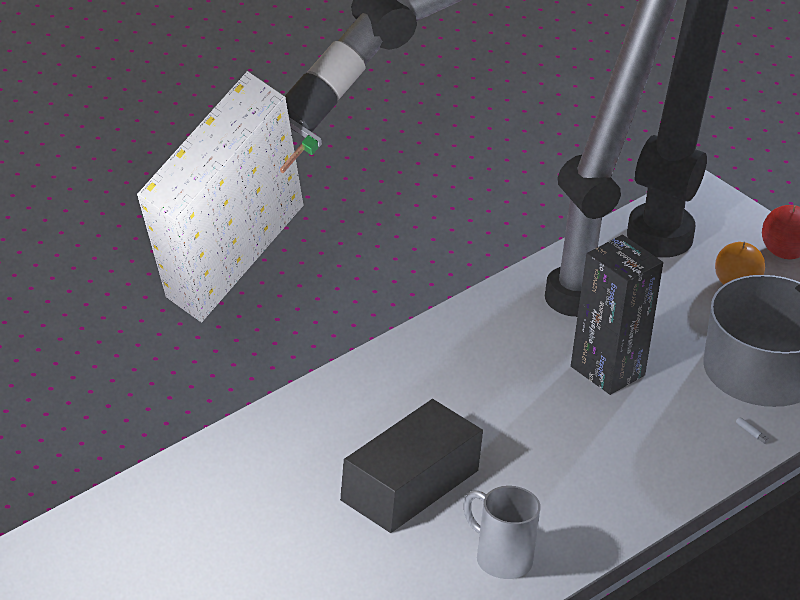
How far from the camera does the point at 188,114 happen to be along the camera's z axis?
234.66 inches

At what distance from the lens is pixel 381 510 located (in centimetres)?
386.2

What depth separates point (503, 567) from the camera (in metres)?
3.81

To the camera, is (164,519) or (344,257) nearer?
(164,519)

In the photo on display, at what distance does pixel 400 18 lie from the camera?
153.42 inches

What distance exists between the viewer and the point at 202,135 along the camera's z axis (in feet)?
12.13

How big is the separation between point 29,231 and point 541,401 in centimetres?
177.9

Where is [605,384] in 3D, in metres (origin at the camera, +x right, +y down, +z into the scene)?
(0.276, 0.114, 4.117)

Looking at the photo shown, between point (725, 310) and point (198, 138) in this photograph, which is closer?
point (198, 138)

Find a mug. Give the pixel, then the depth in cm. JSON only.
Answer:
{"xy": [505, 530], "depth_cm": 377.2}

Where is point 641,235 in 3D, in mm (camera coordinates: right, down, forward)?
(343, -92, 4357)

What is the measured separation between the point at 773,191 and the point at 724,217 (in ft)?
4.82

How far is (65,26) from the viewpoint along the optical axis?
242.92 inches

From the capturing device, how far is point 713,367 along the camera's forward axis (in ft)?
13.60

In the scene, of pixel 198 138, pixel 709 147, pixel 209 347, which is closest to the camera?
pixel 198 138

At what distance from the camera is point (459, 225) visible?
574.2 cm

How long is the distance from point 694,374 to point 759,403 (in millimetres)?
102

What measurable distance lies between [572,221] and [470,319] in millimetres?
199
